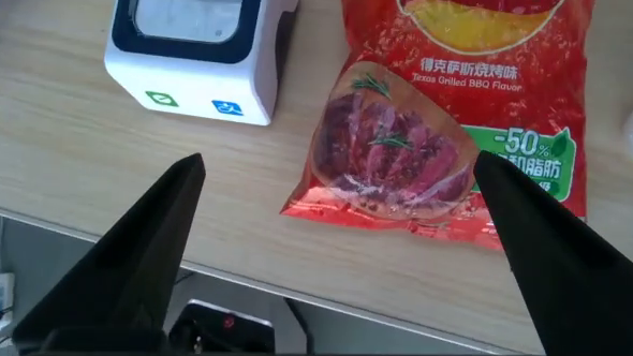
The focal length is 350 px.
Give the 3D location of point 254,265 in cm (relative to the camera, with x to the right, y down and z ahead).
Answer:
(-3.7, 5.3, 21.4)

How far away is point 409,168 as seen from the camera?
0.180 metres

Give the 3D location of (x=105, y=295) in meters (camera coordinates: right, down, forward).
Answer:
(-0.041, 0.023, 0.068)

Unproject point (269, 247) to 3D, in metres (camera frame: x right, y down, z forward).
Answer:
(-0.028, 0.042, 0.215)

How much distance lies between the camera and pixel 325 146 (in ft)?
0.621

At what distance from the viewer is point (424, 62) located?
177 mm

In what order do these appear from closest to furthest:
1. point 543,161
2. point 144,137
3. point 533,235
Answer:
1. point 533,235
2. point 543,161
3. point 144,137

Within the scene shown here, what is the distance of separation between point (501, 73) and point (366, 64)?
0.067 metres

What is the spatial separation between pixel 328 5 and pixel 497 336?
231mm

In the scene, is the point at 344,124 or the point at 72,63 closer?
the point at 344,124

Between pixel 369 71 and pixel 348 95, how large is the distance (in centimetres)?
1.6

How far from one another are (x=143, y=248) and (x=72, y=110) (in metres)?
0.226

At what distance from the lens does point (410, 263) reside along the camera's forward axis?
0.670 feet

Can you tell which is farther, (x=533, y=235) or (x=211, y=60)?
(x=211, y=60)

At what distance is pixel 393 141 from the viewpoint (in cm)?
17.8

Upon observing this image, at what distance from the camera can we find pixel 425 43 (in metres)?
0.176

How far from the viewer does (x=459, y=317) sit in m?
0.197

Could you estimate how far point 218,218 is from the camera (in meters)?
0.222

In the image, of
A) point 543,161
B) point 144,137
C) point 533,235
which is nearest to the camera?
point 533,235

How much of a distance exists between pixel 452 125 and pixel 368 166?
0.047 m

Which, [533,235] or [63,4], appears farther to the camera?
[63,4]

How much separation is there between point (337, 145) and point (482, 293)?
11.7cm

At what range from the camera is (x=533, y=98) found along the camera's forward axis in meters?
0.173
